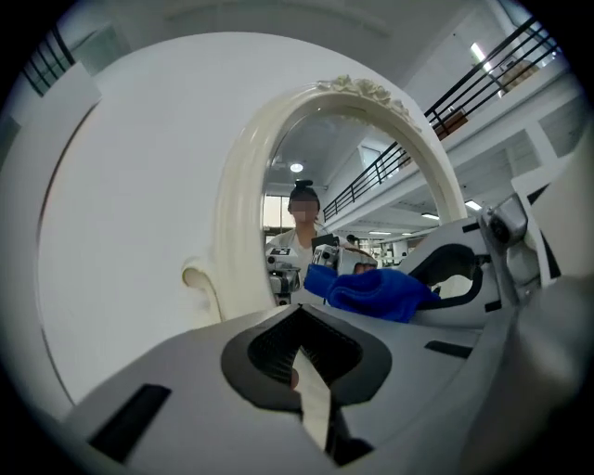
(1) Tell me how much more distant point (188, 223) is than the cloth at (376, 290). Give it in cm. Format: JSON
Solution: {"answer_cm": 4.3}
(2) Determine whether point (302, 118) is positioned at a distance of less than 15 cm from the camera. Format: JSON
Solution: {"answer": false}
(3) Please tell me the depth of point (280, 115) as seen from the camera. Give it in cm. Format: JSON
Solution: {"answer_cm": 16.2}
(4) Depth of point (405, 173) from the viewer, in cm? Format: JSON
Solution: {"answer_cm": 217.7}
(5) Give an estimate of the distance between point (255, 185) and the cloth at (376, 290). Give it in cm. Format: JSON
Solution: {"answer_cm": 14.5}
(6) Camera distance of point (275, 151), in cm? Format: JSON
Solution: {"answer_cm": 16.5}
